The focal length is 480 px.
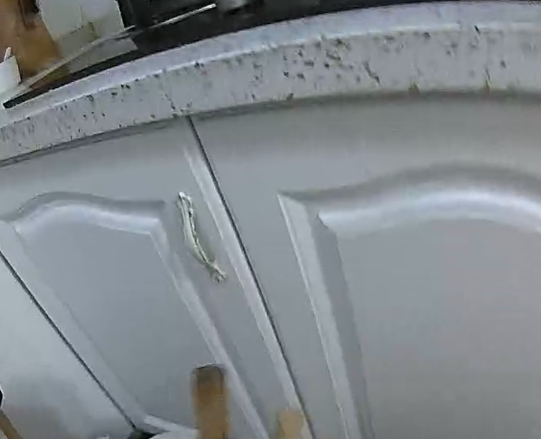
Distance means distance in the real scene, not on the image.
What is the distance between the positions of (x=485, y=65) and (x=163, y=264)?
397 mm

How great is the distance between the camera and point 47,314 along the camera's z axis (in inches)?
30.03

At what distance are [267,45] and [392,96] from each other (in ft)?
0.28

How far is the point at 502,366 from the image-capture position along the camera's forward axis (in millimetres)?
414

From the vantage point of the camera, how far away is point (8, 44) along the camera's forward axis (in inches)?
32.32

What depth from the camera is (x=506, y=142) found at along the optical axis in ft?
0.98

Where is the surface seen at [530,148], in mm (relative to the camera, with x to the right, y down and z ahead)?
(174, -57, 291)

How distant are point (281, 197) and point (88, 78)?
228 millimetres

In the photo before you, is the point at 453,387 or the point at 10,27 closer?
the point at 453,387

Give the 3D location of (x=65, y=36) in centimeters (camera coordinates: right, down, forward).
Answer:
(-42.7, -43.1, 95.7)

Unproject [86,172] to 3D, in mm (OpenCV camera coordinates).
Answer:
(-189, -56, 482)

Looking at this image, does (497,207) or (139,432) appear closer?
(497,207)

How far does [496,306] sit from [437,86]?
0.668 ft

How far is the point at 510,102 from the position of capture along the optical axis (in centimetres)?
27.9

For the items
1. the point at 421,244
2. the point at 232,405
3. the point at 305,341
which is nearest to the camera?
the point at 421,244

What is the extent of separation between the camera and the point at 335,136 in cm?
35.3

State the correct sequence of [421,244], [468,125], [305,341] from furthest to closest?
[305,341] → [421,244] → [468,125]

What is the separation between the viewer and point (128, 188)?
473 mm

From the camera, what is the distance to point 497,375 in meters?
0.42

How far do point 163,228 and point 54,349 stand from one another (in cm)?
44.4

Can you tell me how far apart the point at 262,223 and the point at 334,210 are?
7.3cm

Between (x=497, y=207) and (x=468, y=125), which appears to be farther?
(x=497, y=207)

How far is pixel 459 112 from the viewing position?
0.30 metres
